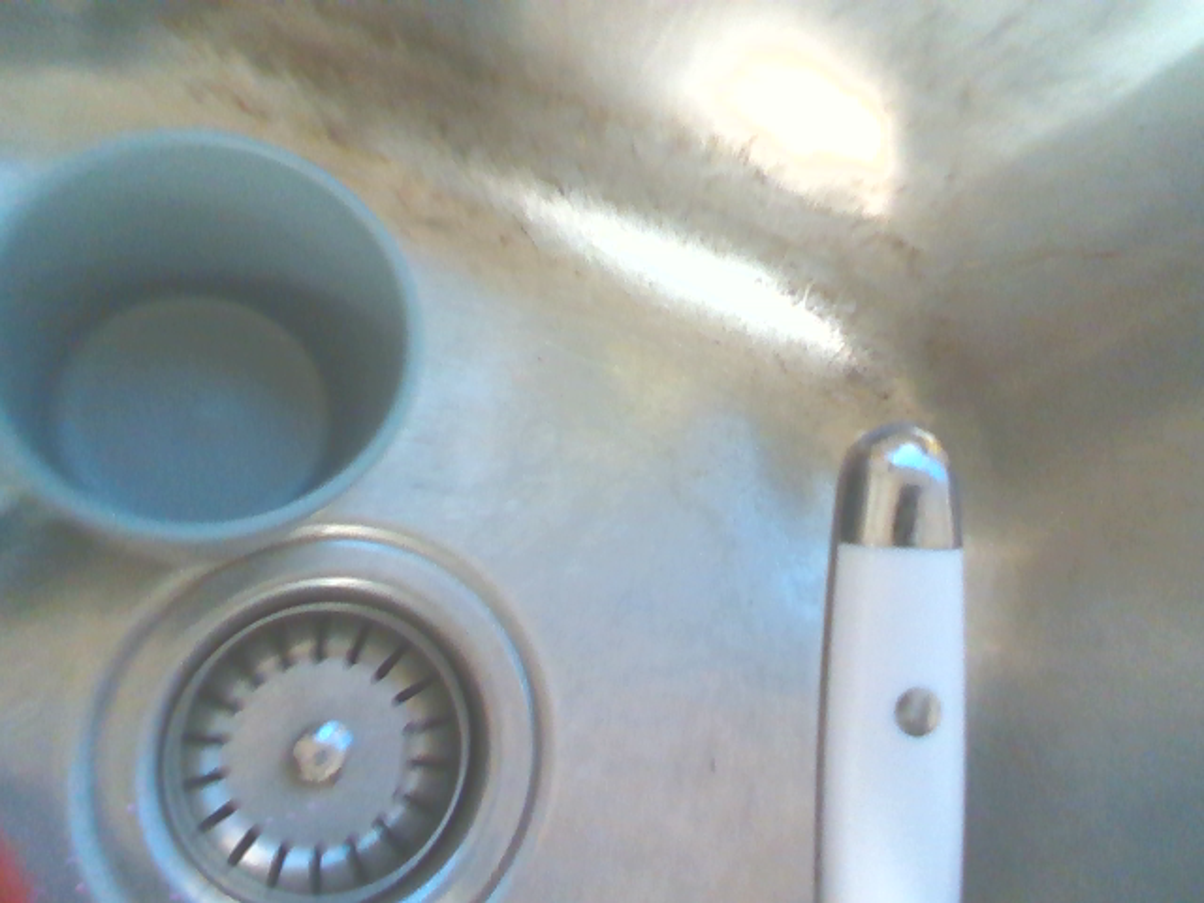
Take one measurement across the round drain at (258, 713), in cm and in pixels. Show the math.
Actual size ≈ 11.7 cm
Opposite edges: (93, 713), (535, 713)
Size in pixels = 535 − 93 = 442 px
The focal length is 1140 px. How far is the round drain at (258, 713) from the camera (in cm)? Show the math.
Distance = focal length × actual size ÷ size in pixels = 1140 × 11.7 ÷ 442 = 30.2 cm
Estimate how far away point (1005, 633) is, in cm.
36.3
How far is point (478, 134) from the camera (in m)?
0.360
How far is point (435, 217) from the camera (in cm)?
35.5
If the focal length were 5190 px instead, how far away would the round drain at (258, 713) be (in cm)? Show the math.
Distance = focal length × actual size ÷ size in pixels = 5190 × 11.7 ÷ 442 = 137.4 cm
